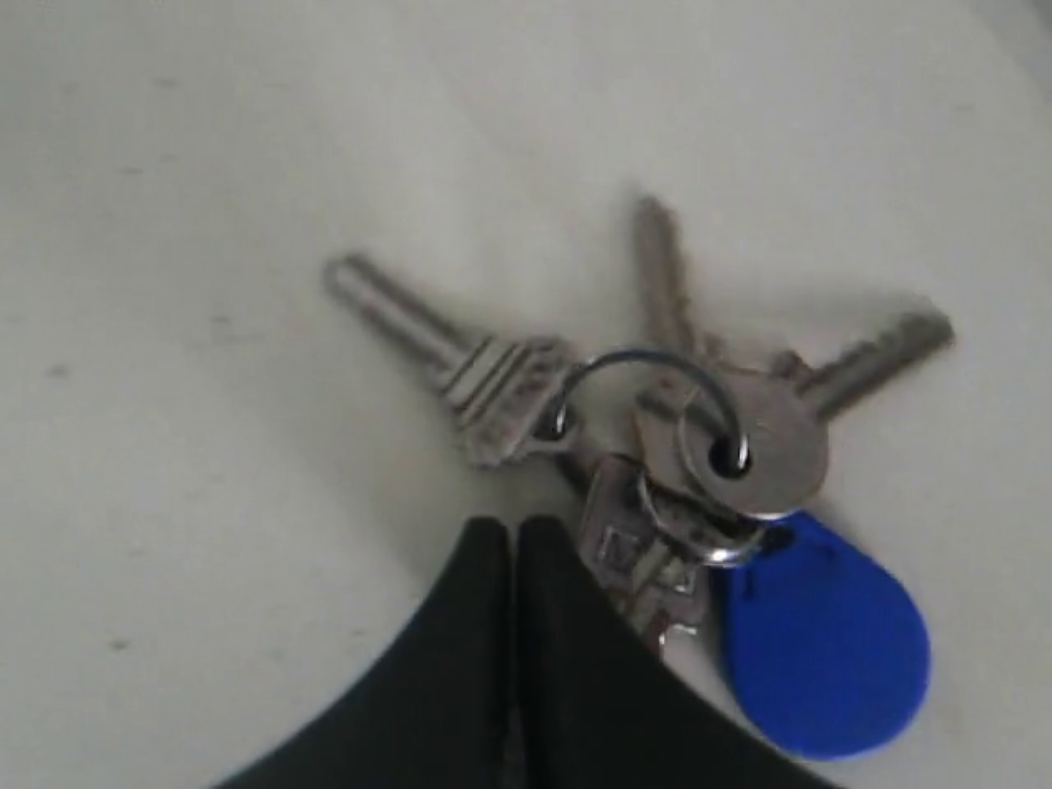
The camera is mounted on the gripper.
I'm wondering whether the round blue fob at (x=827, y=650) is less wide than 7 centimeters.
Yes.
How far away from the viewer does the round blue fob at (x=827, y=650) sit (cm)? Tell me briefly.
About 12.0 centimeters from the camera.
